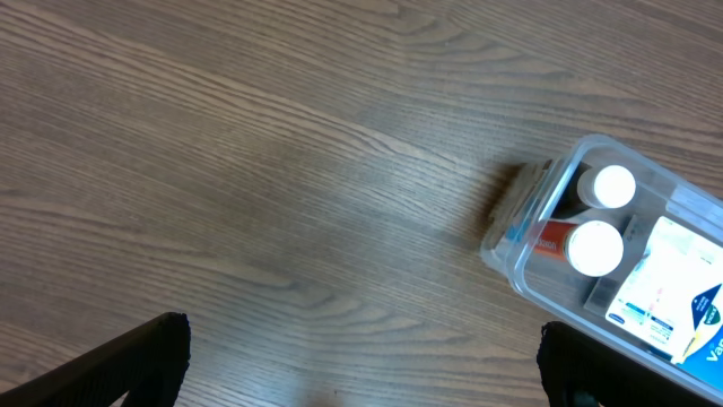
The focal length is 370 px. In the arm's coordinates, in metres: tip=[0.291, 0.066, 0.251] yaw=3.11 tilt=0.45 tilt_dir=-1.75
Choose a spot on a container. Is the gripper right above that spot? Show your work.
Container: at (671, 215)
Where the gripper would land: (342, 237)
Offset right in the picture ≈ 0.301 m
Offset up in the picture ≈ 0.025 m
Picture right, in the arm's axes = (cos(yaw), sin(yaw)) = (cos(3.11), sin(3.11)) = (-1.000, 0.032)
Picture up, in the arm's axes = (-sin(yaw), cos(yaw)) = (-0.032, -1.000)
Move = offset right · picture right + offset up · picture up = 0.301 · (-1.000, 0.032) + 0.025 · (-0.032, -1.000) = (-0.302, -0.015) m
New position = tip + move = (0.291, 0.066) + (-0.302, -0.015) = (-0.011, 0.051) m
Distance to move = √((-0.302)² + (-0.015)²) = 0.302 m
Lined up (within 0.02 m)? 0.302 ≥ 0.02, so no
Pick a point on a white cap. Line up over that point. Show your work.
White cap: at (593, 244)
Where the gripper would land: (342, 237)
Offset right in the picture ≈ 0.151 m
Offset up in the picture ≈ 0.009 m
Picture right, in the arm's axes = (cos(yaw), sin(yaw)) = (cos(3.11), sin(3.11)) = (-1.000, 0.032)
Picture up, in the arm's axes = (-sin(yaw), cos(yaw)) = (-0.032, -1.000)
Move = offset right · picture right + offset up · picture up = 0.151 · (-1.000, 0.032) + 0.009 · (-0.032, -1.000) = (-0.151, -0.004) m
New position = tip + move = (0.291, 0.066) + (-0.151, -0.004) = (0.140, 0.062) m
Distance to move = √((-0.151)² + (-0.004)²) = 0.151 m
Lined up before moving (within 0.02 m)? 0.151 ≥ 0.02, so no
